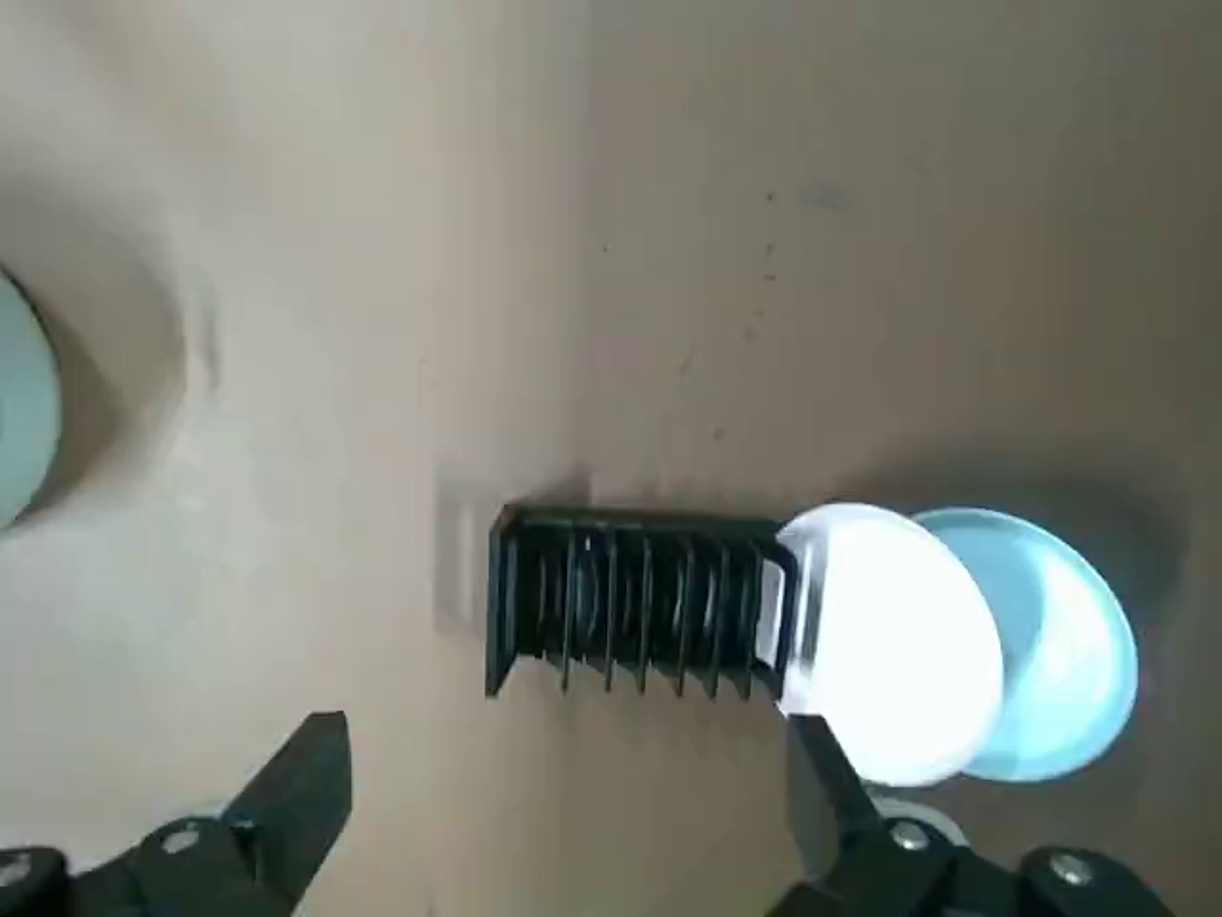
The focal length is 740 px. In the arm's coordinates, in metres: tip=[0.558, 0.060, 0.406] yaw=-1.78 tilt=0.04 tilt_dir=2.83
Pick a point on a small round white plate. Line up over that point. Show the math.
Small round white plate: pixel (898, 648)
Spot straight below the gripper: (605, 453)
Error right in the picture: about 0.201 m
Error up in the picture: about -0.128 m
Picture right, in the arm's axes = (cos(yaw), sin(yaw)) = (cos(-1.78), sin(-1.78)) = (-0.208, -0.978)
Picture up, in the arm's axes = (-sin(yaw), cos(yaw)) = (0.978, -0.208)
Move = error right * picture right + error up * picture up = 0.201 * (-0.208, -0.978) + (-0.128) * (0.978, -0.208) = (-0.167, -0.170) m
Target = tip + move = (0.558, 0.060) + (-0.167, -0.170) = (0.391, -0.110) m
Distance to move = sqrt((-0.167)^2 + (-0.170)^2) = 0.238 m
Already lined up (within 0.02 m)? 0.238 >= 0.02, so no
